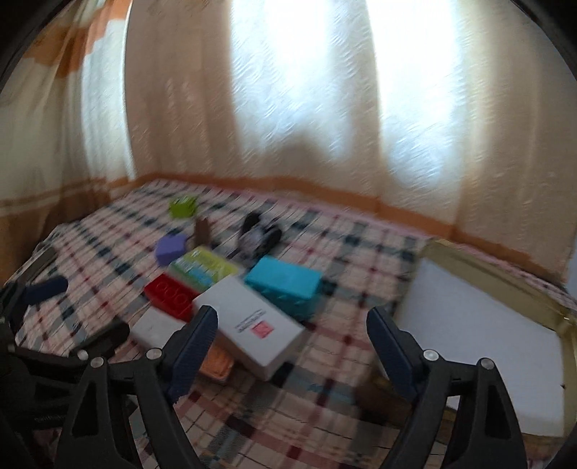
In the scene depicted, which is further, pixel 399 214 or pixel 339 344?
pixel 399 214

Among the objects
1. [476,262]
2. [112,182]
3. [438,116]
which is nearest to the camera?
[476,262]

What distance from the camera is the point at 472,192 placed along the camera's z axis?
0.262 metres

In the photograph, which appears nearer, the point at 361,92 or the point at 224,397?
the point at 224,397

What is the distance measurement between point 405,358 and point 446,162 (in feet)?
1.039

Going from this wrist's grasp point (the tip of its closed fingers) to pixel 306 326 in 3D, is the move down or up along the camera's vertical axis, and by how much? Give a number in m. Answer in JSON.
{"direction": "down", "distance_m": 0.034}

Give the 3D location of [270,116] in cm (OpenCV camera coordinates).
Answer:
(-3.8, -24.5, 35.8)

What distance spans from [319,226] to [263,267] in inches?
6.32

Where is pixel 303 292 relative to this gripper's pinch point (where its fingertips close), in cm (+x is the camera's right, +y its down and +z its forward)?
(1.0, 0.1, 5.8)

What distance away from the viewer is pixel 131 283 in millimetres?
223

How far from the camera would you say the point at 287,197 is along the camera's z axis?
431 mm

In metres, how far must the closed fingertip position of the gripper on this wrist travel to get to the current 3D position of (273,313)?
0.029

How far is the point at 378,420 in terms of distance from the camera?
115 millimetres

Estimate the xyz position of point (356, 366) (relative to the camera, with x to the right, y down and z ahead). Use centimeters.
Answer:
(5.3, 9.5, 15.7)

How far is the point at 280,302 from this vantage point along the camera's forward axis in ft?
0.631

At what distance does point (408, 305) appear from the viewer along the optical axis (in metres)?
0.201

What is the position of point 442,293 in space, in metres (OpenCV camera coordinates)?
(0.174, 0.051, 0.208)

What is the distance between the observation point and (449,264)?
0.224 meters

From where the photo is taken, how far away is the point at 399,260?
0.277 metres

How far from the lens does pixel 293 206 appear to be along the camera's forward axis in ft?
1.298

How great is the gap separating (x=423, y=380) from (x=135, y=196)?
0.659 m

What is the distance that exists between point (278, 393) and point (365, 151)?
336 mm

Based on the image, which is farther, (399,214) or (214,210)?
(214,210)

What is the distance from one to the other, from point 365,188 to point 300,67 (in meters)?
0.247

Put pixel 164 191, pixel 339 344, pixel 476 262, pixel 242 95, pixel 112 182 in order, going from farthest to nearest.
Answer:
pixel 112 182
pixel 164 191
pixel 242 95
pixel 476 262
pixel 339 344

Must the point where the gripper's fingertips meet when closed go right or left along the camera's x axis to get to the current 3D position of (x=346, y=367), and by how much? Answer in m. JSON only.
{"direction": "right", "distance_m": 0.044}

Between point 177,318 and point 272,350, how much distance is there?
0.310 ft
